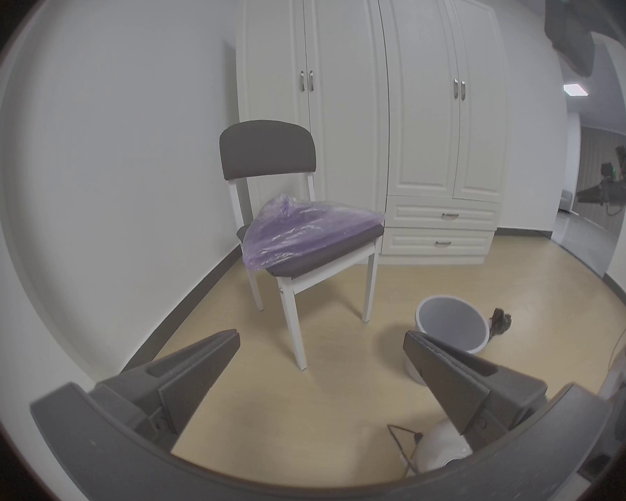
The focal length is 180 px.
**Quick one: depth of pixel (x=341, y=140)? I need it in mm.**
roughly 820 millimeters

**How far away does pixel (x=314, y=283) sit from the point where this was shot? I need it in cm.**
roughly 45.2 centimeters

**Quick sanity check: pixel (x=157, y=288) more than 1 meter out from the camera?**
nope

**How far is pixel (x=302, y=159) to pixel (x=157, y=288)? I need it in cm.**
roughly 83.7 centimeters

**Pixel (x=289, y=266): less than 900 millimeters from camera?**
yep

